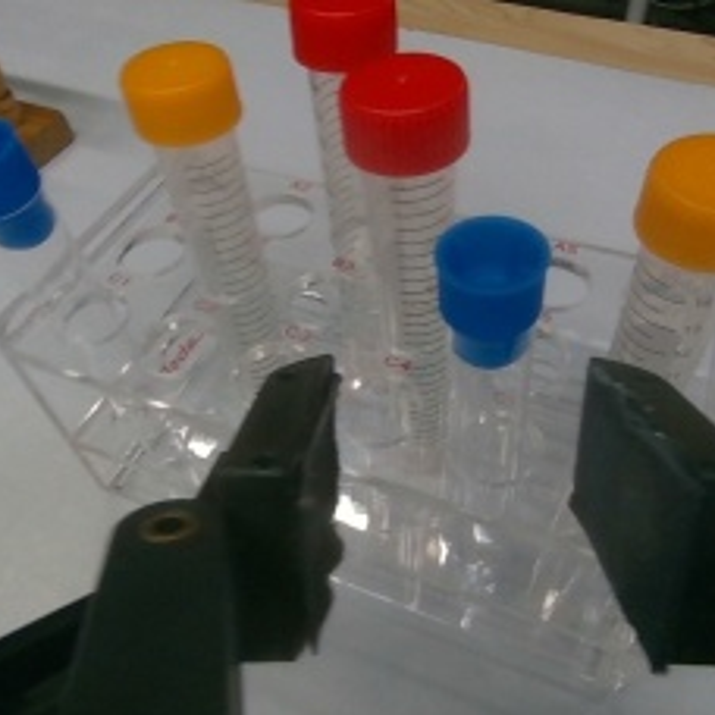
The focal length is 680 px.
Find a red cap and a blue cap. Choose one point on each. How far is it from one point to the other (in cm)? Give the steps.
Red cap: pixel (409, 92), depth ≈ 10.3 cm
Blue cap: pixel (490, 246), depth ≈ 9.8 cm
Offset across the image ≈ 2.7 cm
Depth offset = 10.3 − 9.8 = 0.5 cm
Total distance = √(offset across the image² + depth offset²) = √(2.7² + 0.5²) = 2.7 cm
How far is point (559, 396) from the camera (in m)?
0.140
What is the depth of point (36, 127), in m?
0.310
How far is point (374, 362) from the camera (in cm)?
14.9
